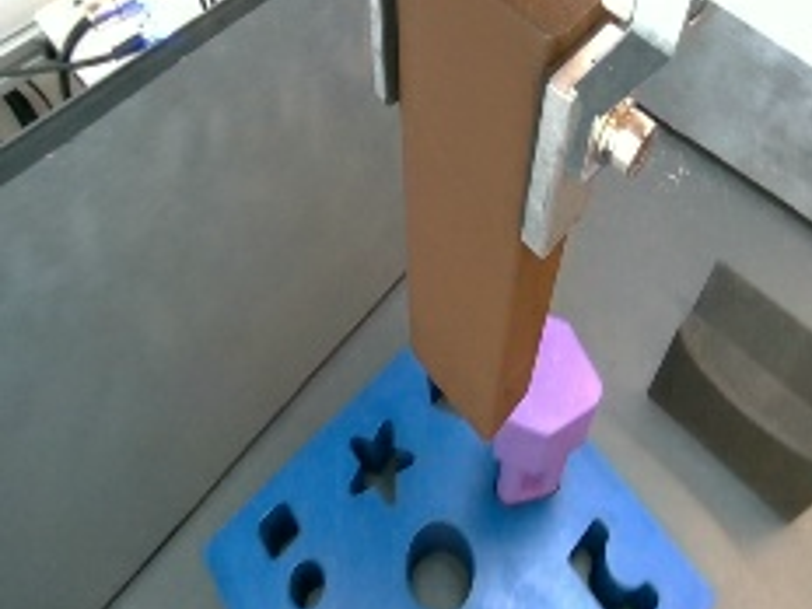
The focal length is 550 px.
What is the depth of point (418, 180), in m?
0.172
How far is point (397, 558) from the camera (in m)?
0.343
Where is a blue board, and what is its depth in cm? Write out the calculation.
Position in the image: (320, 565)
Endpoints: (229, 523), (656, 523)
Span in pixels = 656 - 229 = 427 px
Actual span ≈ 27.6 cm
Depth = focal length × actual span / span in pixels = 550 × 27.6 / 427 = 35.6 cm
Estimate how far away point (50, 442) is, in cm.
35.2
